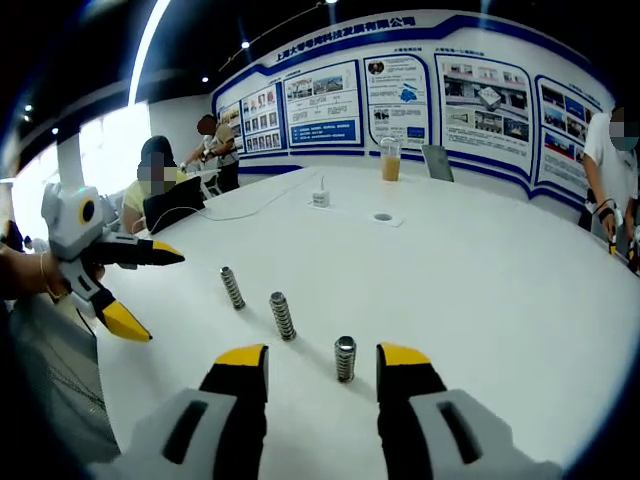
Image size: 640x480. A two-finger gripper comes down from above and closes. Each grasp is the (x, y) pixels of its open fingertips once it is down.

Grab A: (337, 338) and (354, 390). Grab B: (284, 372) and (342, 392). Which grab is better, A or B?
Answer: A

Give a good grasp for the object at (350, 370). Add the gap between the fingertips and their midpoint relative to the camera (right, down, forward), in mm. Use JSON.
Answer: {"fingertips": [[333, 353], [357, 374]], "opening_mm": 27, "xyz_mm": [16, 90, 146]}

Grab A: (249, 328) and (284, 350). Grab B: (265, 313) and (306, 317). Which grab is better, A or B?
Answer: B

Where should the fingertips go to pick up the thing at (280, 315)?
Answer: [[277, 339], [289, 301]]

